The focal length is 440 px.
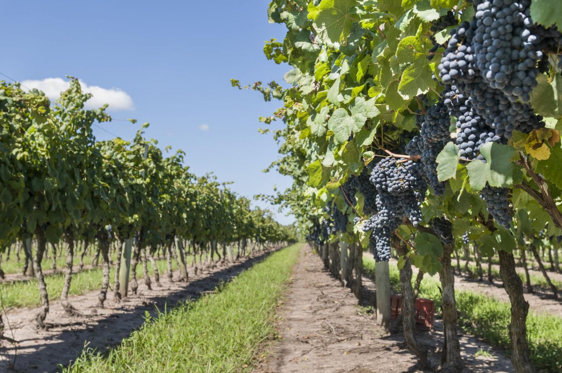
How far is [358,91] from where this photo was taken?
8.65 ft

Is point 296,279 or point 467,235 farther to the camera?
point 296,279

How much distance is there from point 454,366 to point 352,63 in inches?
136

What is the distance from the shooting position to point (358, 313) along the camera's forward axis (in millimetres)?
10053

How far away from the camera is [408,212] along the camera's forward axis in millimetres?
2922

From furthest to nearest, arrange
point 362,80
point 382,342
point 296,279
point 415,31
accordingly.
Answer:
1. point 296,279
2. point 382,342
3. point 362,80
4. point 415,31

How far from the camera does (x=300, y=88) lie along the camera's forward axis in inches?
154

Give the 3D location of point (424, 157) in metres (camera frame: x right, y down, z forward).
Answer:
(0.66, -0.13, 2.03)

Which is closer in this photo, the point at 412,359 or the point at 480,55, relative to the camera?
the point at 480,55

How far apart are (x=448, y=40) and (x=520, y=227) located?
6.40ft

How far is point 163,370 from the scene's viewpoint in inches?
199

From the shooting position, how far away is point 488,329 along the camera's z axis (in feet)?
28.1

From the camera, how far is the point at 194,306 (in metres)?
9.21

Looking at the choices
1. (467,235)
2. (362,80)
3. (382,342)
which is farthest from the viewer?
(382,342)

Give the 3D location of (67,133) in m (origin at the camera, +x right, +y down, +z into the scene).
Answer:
(-3.61, -0.90, 7.49)

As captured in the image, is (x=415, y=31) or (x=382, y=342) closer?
(x=415, y=31)

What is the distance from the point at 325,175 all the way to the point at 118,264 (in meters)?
9.44

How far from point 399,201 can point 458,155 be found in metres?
1.35

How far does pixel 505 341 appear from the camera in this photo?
7.61 m

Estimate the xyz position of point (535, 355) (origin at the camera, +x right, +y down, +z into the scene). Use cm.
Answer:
(393, 261, 687)

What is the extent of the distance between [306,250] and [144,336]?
176 ft

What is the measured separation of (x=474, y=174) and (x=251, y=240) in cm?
3975

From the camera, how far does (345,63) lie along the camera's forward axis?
9.09 ft
